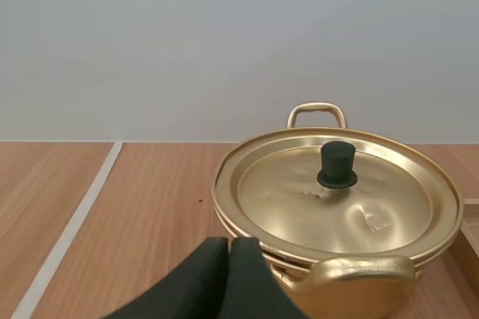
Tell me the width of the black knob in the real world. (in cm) roughly 2.0 centimeters
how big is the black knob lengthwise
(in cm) roughly 3.3 centimeters
